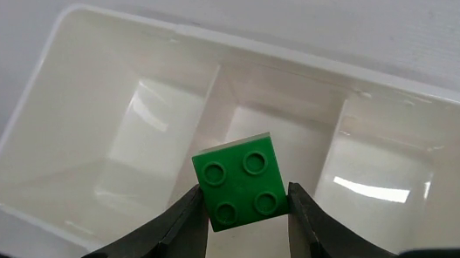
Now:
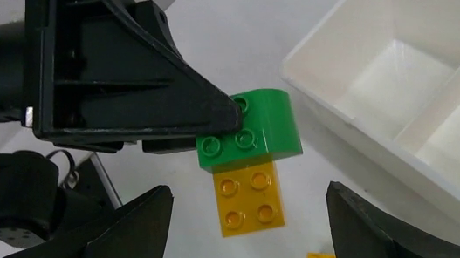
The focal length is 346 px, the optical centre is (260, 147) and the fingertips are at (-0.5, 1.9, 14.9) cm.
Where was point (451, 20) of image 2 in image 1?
[178, 60]
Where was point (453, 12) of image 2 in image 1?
[174, 53]
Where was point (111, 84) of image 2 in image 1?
out of view
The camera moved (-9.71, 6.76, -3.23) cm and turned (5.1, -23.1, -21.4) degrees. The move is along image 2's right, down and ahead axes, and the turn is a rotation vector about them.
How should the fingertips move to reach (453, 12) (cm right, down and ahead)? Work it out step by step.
Same point in image 1: (174, 53)
Lens distortion: small
With the camera's turn undone = (174, 53) rotated by (-5.1, 23.1, 21.4) degrees = (347, 87)
Shift in x = 347 - 453 = -106 px
Pixels from centre = 347 - 260 = 87 px
Depth = (focal length · move right - pixels from centre · move ahead) / shift = (346 · (-9.71) - 87 · (-3.23)) / (-106) = (-3359.66 - (-281.01)) / (-106) = -3078.65 / (-106) = 29.0 cm
Right of the camera ≈ 16.3 cm
Down from the camera ≈ -11.5 cm
From the fingertips = (right, down, depth) - fingertips = (16.3, -11.5, 29.0) - (-0.5, 1.9, 14.9) = (16.8, -13.4, 14.1) cm
Between the fingers? no
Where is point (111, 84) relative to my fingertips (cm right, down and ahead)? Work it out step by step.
Same point in image 1: out of view, so can't triangulate
Depth by eye ≈ 15.2 cm
Right of the camera = (x - centre x) · depth / focal length = (111 - 260) · 15.2 / 346 = -6.5 cm
Down from the camera = (y - centre y) · depth / focal length = (84 - 147) · 15.2 / 346 = -2.8 cm
From the fingertips = (right, down, depth) - fingertips = (-6.5, -2.8, 15.2) - (-0.5, 1.9, 14.9) = (-6.0, -4.7, 0.3) cm
Between the fingers? no
